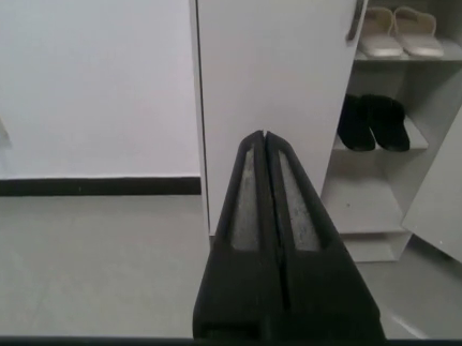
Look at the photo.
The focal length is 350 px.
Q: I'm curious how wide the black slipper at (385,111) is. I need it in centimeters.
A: 9.4 cm
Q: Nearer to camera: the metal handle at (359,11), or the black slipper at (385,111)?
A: the metal handle
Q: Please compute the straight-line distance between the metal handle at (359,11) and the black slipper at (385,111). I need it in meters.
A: 0.388 m
